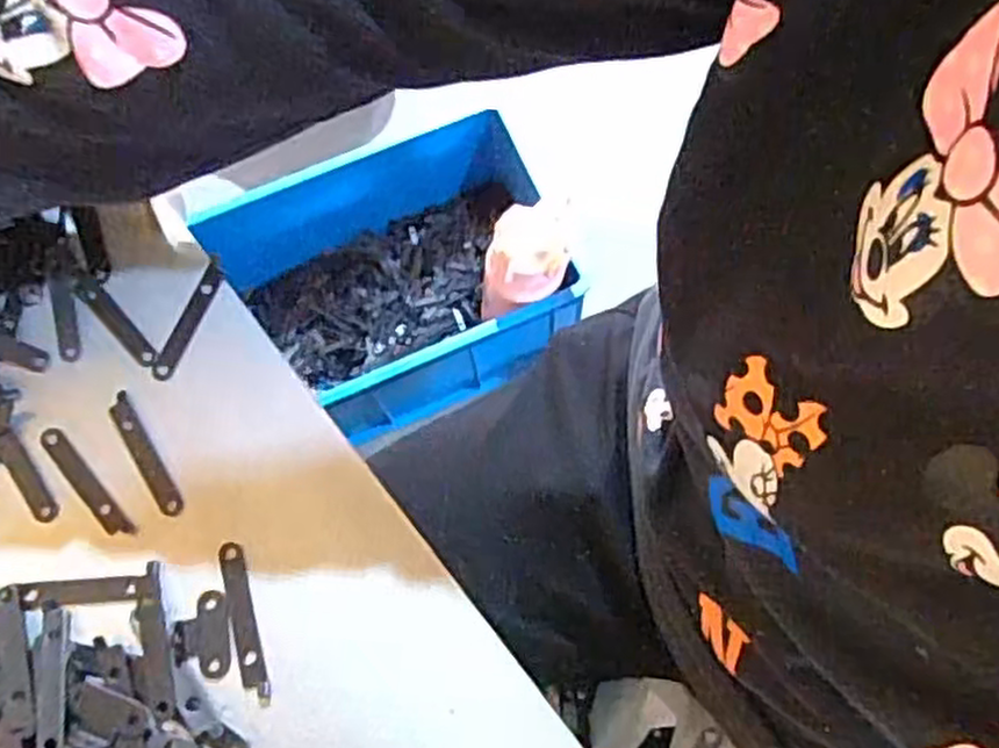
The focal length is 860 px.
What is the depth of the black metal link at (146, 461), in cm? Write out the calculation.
Opposite edges: (116, 398), (178, 514)
True size ≈ 5.0 cm
Size in the image = √((178 - 116)² + (514 - 398)²) = 132 px
Distance = focal length × true size / size in the image = 860 × 5.0 / 132 = 32.6 cm
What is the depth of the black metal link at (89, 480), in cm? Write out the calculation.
Opposite edges: (46, 430), (126, 534)
True size ≈ 4.9 cm
Size in the image = √((126 - 46)² + (534 - 430)²) = 131 px
Distance = focal length × true size / size in the image = 860 × 4.9 / 131 = 32.2 cm
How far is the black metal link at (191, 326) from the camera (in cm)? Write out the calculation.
Opposite edges: (217, 264), (156, 379)
True size ≈ 5.2 cm
Size in the image = √((217 - 156)² + (379 - 264)²) = 130 px
Distance = focal length × true size / size in the image = 860 × 5.2 / 130 = 34.4 cm
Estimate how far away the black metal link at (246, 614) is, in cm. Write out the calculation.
Opposite edges: (230, 542), (262, 706)
True size ≈ 5.8 cm
Size in the image = √((262 - 230)² + (706 - 542)²) = 167 px
Distance = focal length × true size / size in the image = 860 × 5.8 / 167 = 29.9 cm
